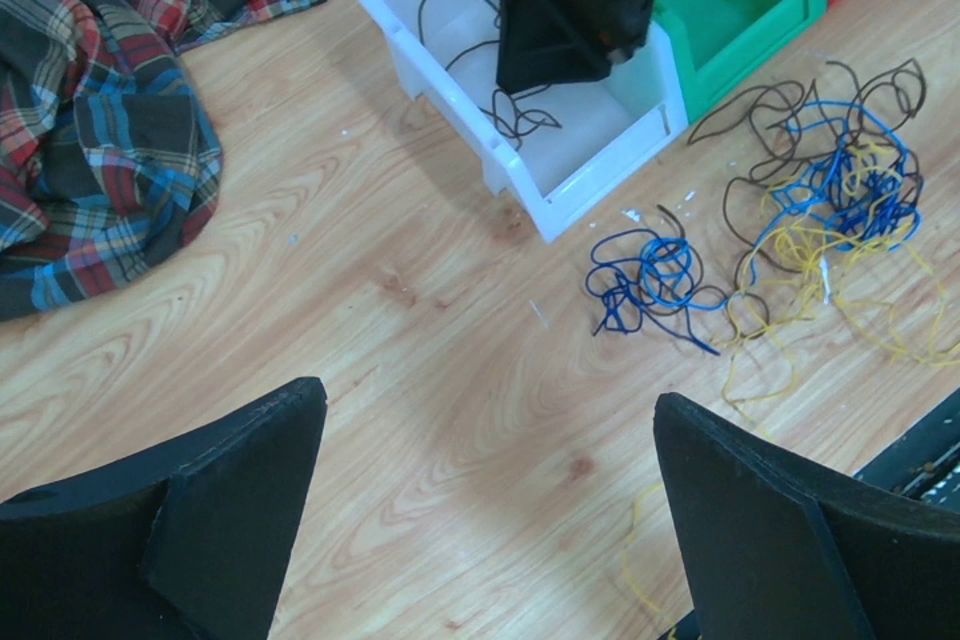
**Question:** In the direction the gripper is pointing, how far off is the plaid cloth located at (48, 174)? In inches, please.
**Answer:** 9.1

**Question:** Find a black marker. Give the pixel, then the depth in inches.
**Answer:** can't see any black marker

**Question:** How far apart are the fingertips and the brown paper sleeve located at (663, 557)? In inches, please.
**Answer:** not in this picture

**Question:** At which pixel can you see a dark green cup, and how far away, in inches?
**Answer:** dark green cup not visible

